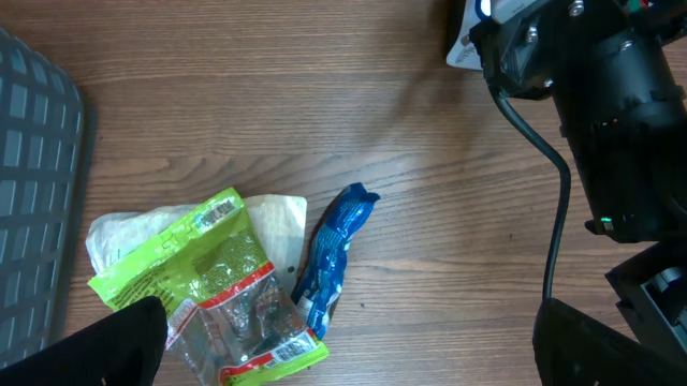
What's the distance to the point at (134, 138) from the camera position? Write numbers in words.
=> Thirty-seven centimetres
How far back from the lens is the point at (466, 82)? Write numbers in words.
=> Forty centimetres
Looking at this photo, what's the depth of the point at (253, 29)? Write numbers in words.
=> Thirty-eight centimetres
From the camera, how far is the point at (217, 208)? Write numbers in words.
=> Thirty-three centimetres
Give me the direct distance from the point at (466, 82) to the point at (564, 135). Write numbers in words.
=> Twenty centimetres
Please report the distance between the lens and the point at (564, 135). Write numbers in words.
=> Twenty-three centimetres
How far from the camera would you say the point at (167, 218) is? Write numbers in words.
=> Thirty-five centimetres
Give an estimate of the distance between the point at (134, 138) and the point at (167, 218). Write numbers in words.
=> Ten centimetres
